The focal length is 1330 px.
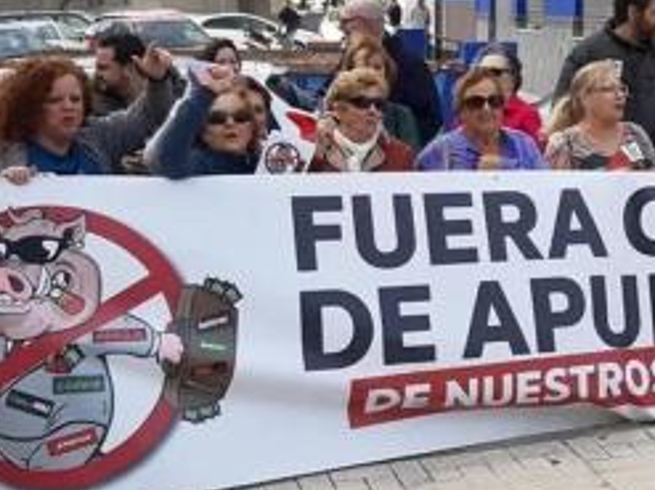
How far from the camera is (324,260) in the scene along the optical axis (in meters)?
5.15

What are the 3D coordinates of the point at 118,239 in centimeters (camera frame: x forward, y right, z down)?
(495, -75, -2)

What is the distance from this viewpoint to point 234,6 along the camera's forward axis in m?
57.2

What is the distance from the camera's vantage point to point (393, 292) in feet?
17.0

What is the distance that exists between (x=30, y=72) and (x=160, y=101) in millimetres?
1634

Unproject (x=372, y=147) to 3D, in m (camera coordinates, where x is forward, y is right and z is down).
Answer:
(5.53, 0.19, -0.41)

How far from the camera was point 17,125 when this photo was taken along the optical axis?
511 centimetres

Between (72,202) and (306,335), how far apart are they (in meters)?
0.97

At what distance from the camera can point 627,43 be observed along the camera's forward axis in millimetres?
6729

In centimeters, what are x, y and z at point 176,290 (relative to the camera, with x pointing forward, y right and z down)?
(499, -54, 16)

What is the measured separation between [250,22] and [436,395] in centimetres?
2951

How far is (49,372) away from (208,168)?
108cm

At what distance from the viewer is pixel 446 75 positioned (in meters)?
14.0

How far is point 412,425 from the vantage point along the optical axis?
5.15 meters

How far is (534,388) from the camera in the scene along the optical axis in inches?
206

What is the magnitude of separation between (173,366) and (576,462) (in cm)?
154

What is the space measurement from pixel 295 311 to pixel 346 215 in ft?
1.40

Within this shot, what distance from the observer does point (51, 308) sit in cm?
486
